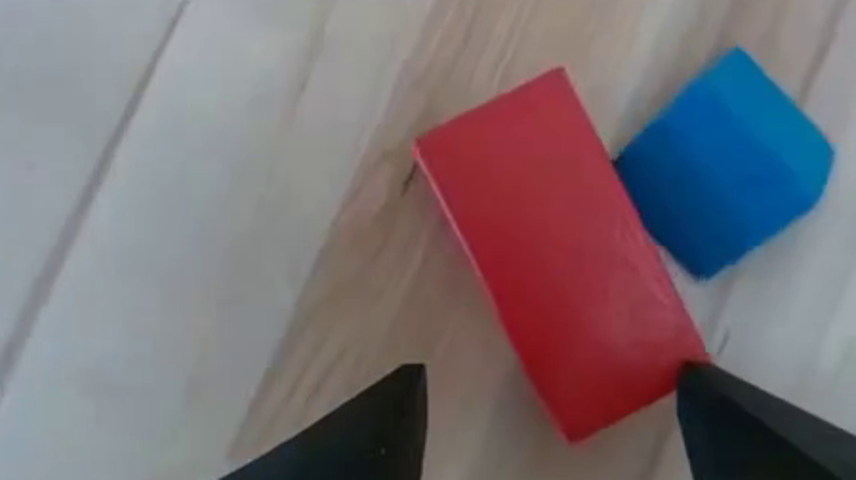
Query: relative to the blue block @ (727, 162), is the red block @ (515, 162) left or right in the picture?
Result: left
Query: In the robot's view, is the red block @ (515, 162) wider than 1.6 centimeters? (Y/N)
Result: Y
